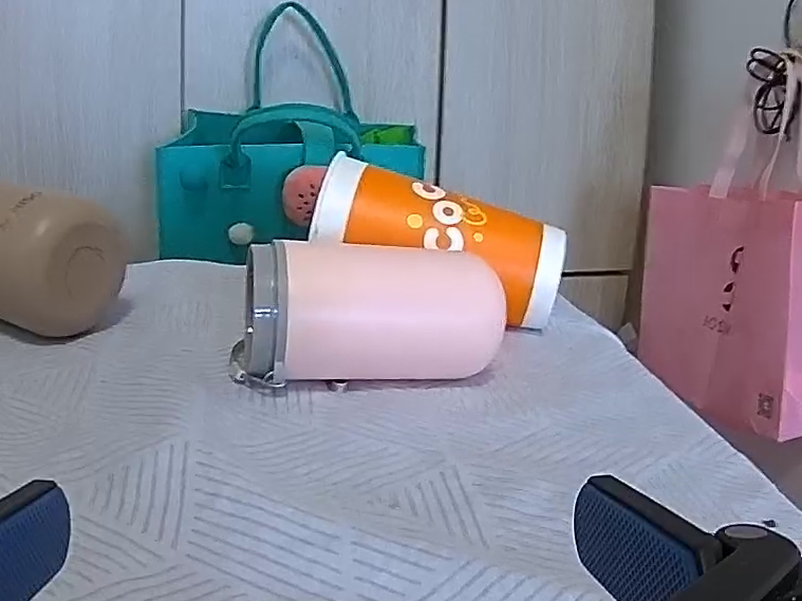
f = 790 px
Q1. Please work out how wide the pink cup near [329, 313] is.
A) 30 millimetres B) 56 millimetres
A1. B

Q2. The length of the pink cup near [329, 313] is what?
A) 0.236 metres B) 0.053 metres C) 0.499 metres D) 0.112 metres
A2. D

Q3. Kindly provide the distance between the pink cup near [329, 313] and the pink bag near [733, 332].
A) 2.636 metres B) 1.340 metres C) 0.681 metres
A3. C

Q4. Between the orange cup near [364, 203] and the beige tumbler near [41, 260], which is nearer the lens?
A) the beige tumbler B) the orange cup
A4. A

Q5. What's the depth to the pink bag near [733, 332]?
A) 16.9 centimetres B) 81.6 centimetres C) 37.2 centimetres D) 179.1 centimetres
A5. B

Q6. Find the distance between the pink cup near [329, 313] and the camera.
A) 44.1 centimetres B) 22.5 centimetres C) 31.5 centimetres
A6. C

